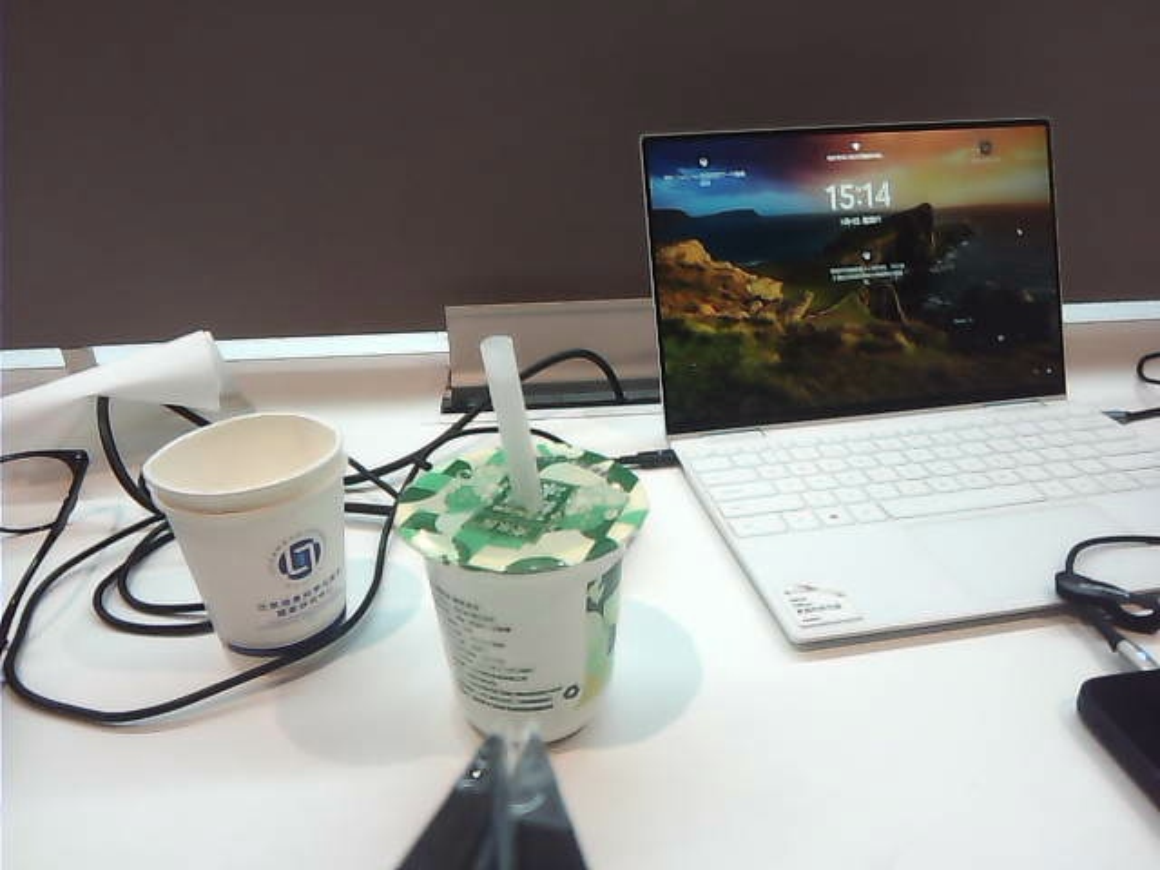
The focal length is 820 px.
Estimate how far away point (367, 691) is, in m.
0.348
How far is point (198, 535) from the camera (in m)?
0.320
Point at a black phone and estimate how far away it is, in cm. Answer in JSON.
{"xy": [1126, 718], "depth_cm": 30.8}
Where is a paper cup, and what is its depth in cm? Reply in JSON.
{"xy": [256, 524], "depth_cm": 31.9}
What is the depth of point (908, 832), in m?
0.280
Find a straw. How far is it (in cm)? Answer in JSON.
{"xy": [513, 428], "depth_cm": 27.9}
